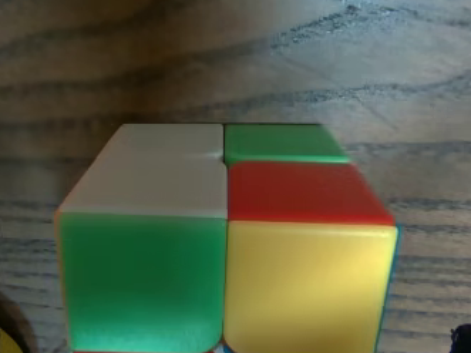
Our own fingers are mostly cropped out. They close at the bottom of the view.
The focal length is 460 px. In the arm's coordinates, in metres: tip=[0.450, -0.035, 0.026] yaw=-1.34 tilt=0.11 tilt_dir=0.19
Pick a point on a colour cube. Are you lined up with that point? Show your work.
Colour cube: pixel (226, 225)
Spot straight below the gripper: (221, 340)
Gap right in the picture ≈ 0.000 m
Gap up in the picture ≈ 0.036 m
Picture right, in the arm's axes = (cos(yaw), sin(yaw)) = (cos(-1.34), sin(-1.34)) = (0.229, -0.973)
Picture up, in the arm's axes = (-sin(yaw), cos(yaw)) = (0.973, 0.229)
Move = gap right × picture right + gap up × picture up = 0.000 × (0.229, -0.973) + 0.036 × (0.973, 0.229) = (0.035, 0.008) m
Goal = tip + move = (0.450, -0.035) + (0.035, 0.008) = (0.485, -0.027) m
Distance to move = √(0.035² + 0.008²) = 0.036 m
Lined up (within 0.02 m)? 0.036 ≥ 0.02, so no
